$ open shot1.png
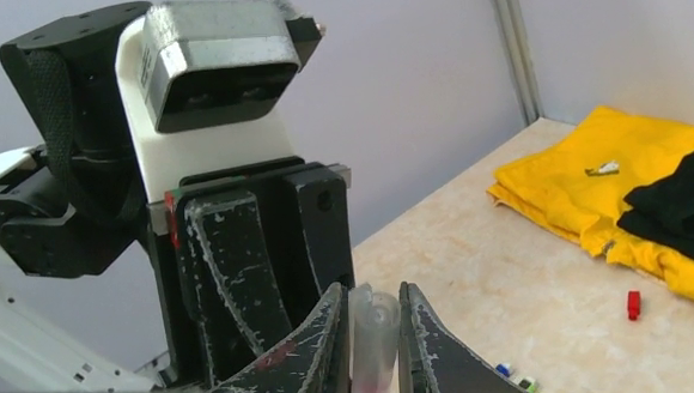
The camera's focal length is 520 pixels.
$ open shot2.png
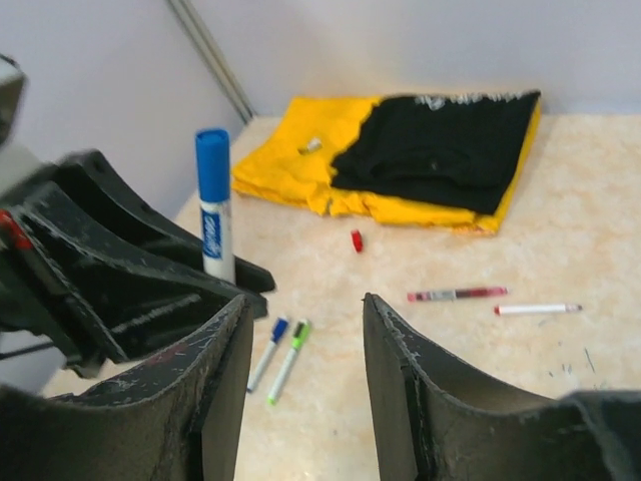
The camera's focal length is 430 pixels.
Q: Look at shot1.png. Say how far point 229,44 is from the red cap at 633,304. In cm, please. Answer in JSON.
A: {"answer_cm": 51.8}
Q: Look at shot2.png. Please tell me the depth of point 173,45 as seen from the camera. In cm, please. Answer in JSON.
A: {"answer_cm": 86.1}
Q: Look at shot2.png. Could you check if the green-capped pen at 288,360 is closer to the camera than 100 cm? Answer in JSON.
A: {"answer": true}
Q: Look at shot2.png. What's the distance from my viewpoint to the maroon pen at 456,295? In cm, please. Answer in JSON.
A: {"answer_cm": 51.8}
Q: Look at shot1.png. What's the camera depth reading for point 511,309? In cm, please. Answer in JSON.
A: {"answer_cm": 60.0}
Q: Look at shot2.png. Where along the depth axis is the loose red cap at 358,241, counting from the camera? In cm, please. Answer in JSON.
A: {"answer_cm": 62.1}
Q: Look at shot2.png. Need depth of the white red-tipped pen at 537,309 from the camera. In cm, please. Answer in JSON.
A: {"answer_cm": 47.0}
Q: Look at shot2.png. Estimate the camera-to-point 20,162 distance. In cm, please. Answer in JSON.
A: {"answer_cm": 21.2}
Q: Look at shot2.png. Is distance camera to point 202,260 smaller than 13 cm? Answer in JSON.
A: {"answer": false}
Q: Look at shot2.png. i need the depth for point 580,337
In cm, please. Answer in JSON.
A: {"answer_cm": 44.0}
